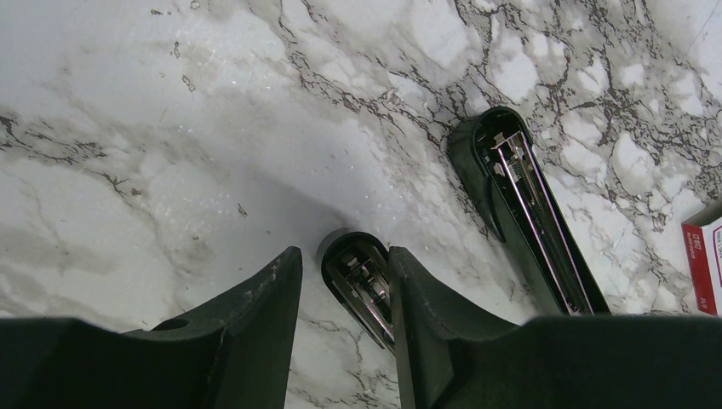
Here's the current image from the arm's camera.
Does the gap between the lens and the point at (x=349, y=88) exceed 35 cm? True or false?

false

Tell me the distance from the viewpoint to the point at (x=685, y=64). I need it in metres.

0.195 m

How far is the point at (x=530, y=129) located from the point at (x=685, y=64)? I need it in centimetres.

9.9 cm

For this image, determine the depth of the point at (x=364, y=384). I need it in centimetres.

19.1 cm

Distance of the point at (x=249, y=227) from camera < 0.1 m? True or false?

false

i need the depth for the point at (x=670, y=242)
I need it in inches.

8.7 in

